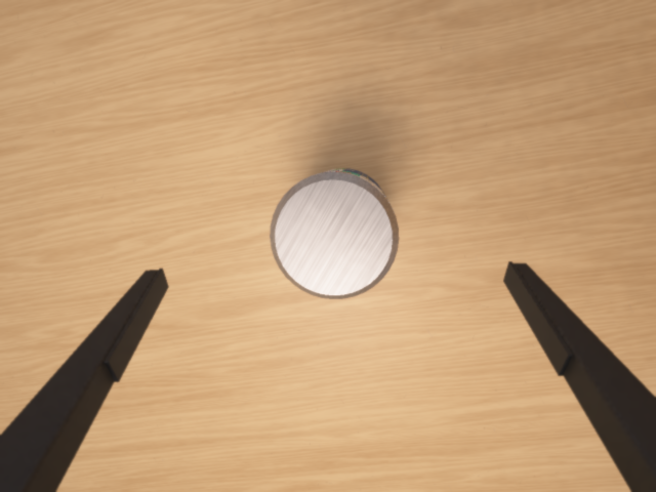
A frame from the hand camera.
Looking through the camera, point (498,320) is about 33.3 centimetres away.
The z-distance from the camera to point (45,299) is 36.9 centimetres.
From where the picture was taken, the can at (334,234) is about 21.8 centimetres away.
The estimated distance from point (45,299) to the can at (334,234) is 31.6 centimetres.
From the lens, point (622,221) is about 30.6 centimetres away.
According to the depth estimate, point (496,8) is 28.3 centimetres from the camera.
